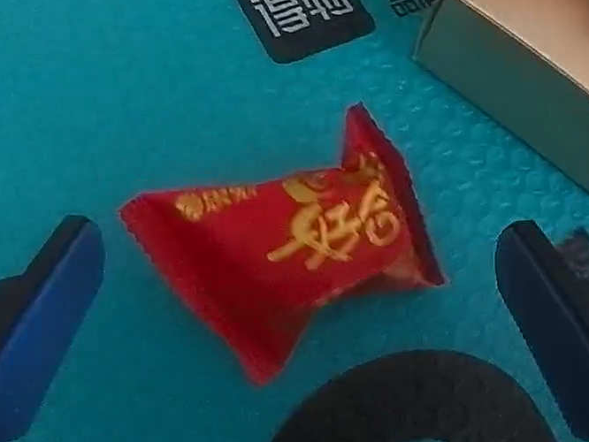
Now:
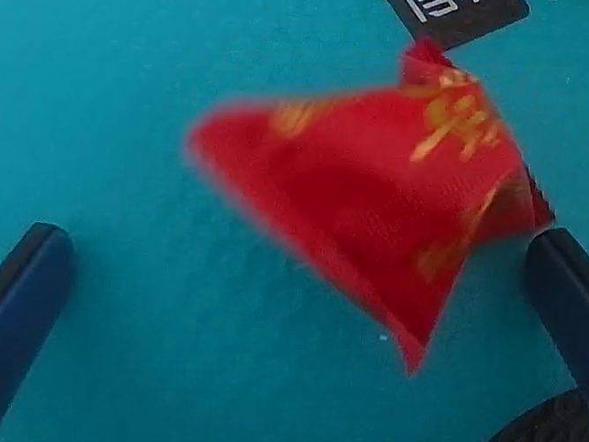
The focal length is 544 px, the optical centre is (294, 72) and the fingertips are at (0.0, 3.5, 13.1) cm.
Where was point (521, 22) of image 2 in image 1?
[366, 37]
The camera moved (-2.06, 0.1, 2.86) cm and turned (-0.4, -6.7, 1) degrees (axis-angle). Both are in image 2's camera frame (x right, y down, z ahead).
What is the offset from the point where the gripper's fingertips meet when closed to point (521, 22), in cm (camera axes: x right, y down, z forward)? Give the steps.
Same point in image 1: (366, 37)
Lens distortion: too large to triangulate
Depth by eye ≈ 14.5 cm
Right of the camera ≈ 6.4 cm
Down from the camera ≈ -1.4 cm
From the fingertips = (right, down, depth) - fingertips = (6.4, -1.4, 14.5) - (0.0, 3.5, 13.1) = (6.4, -4.9, 1.4) cm
Between the fingers? no
